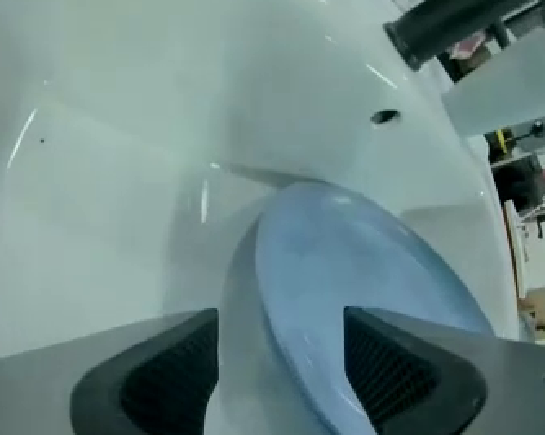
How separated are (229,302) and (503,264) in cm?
34.0

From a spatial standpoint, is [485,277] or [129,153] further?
[485,277]

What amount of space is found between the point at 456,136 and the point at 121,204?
11.48 inches

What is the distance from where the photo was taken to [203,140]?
0.481 ft

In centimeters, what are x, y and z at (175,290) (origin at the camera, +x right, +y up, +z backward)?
(-6.0, -4.6, -14.6)

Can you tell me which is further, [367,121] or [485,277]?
[485,277]

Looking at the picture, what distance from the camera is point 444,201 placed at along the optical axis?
0.946 ft

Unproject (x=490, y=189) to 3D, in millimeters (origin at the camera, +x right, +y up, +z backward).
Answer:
(319, 34, -287)

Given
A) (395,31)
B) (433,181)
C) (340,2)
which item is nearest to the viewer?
(340,2)

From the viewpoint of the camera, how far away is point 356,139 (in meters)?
0.173

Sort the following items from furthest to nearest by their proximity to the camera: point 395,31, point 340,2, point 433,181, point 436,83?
point 433,181 → point 436,83 → point 395,31 → point 340,2

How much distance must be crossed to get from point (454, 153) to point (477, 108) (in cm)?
5.1

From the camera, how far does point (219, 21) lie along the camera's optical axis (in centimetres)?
9.4

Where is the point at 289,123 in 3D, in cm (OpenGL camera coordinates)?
(1.1, 6.2, -15.3)

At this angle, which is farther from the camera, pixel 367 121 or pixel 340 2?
pixel 367 121

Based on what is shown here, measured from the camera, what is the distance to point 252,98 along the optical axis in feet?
0.441

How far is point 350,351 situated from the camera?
8.7 centimetres

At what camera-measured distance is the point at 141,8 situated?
79 millimetres

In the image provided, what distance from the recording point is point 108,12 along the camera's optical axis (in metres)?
0.075

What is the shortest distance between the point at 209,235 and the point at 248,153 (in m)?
0.062

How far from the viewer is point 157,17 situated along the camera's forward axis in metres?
0.084

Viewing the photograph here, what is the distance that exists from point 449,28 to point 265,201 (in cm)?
18.6

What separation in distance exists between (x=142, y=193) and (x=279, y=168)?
99 mm
